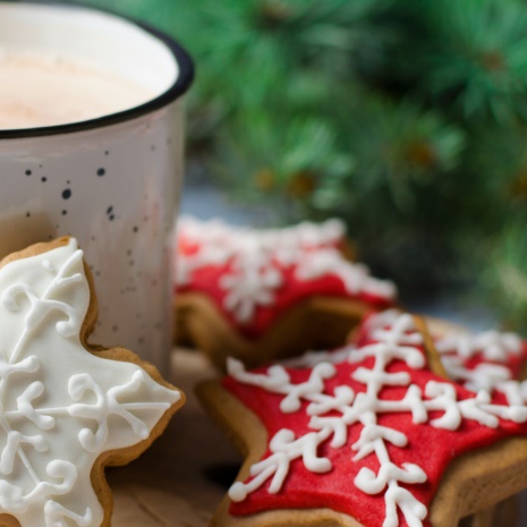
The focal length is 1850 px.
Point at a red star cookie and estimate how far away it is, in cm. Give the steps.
Pixel: (269, 289)
Opposite edges: (176, 287), (393, 291)
Apparent span = √((393 − 176)² + (291 − 287)²) = 217 px
True span ≈ 4.6 cm
Distance = focal length × true span / apparent span = 1850 × 4.6 / 217 = 39.2 cm
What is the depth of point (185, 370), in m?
0.394
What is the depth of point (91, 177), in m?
0.325
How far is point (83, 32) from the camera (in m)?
0.376
